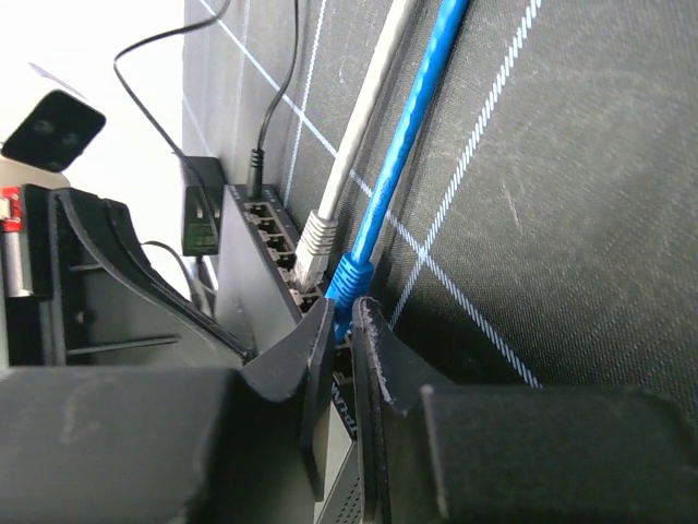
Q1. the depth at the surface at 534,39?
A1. 9 cm

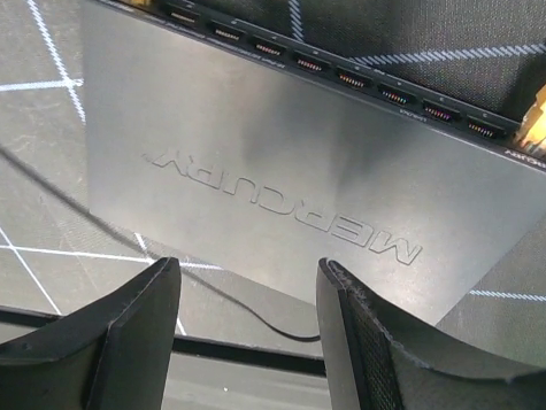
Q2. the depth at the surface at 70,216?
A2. 25 cm

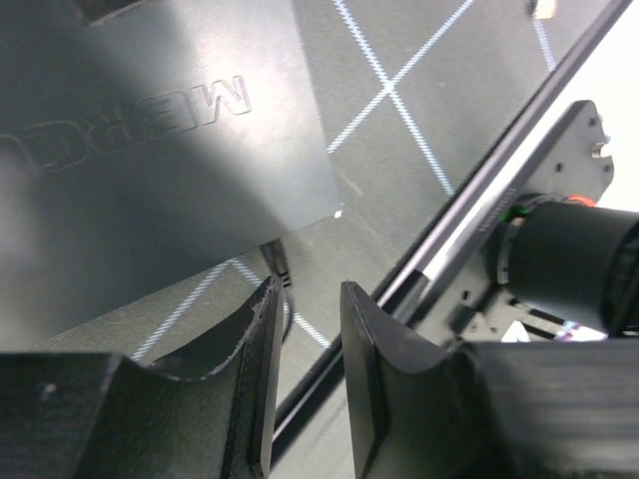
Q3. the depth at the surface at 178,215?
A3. 12 cm

